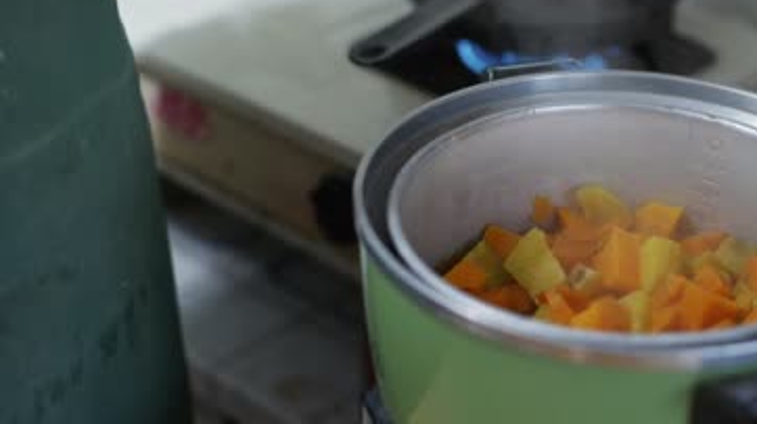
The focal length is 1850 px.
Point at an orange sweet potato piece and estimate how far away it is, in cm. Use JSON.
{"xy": [620, 262], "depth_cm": 85.5}
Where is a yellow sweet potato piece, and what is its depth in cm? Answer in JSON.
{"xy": [534, 264], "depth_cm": 87.0}
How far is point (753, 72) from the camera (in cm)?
121.6
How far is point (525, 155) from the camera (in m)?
0.910
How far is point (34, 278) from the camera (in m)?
0.916
